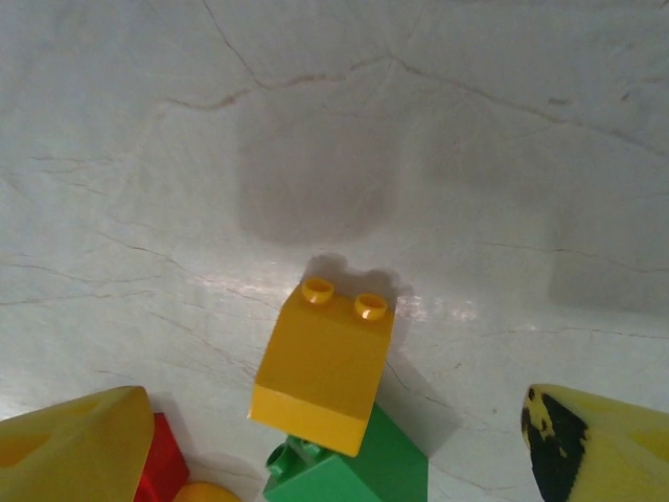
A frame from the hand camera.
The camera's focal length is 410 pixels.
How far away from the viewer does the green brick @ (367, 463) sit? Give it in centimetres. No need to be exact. 12 centimetres
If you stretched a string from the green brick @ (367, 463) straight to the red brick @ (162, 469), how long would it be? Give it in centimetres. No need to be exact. 9 centimetres
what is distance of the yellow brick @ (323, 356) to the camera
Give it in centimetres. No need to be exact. 11 centimetres
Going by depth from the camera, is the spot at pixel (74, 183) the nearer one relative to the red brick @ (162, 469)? yes
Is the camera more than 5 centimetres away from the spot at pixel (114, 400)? yes
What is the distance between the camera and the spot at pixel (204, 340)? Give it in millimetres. 147 millimetres
